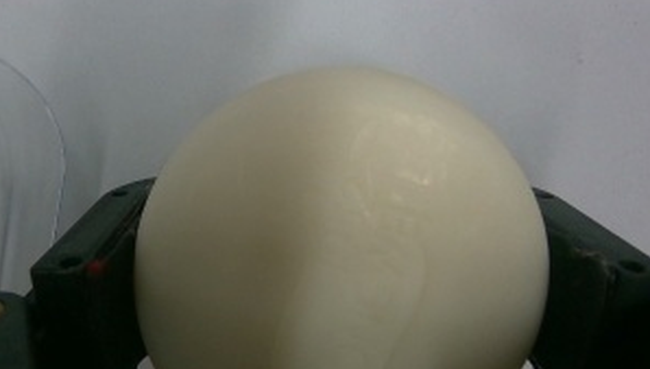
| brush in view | No. |
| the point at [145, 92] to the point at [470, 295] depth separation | 3.1cm. |
